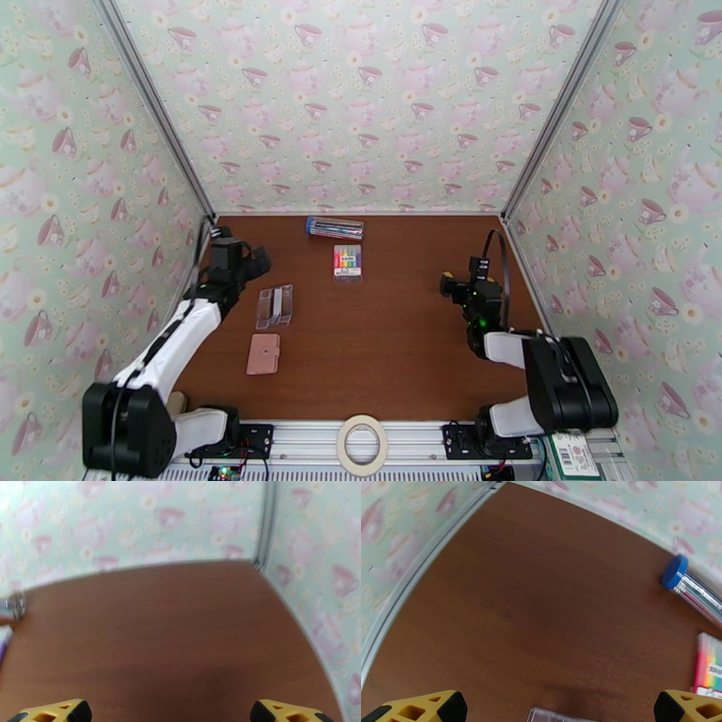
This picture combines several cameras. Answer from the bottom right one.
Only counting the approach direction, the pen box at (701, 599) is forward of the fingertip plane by 23.3 centimetres.
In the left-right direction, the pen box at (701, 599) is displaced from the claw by 24.0 centimetres to the right.
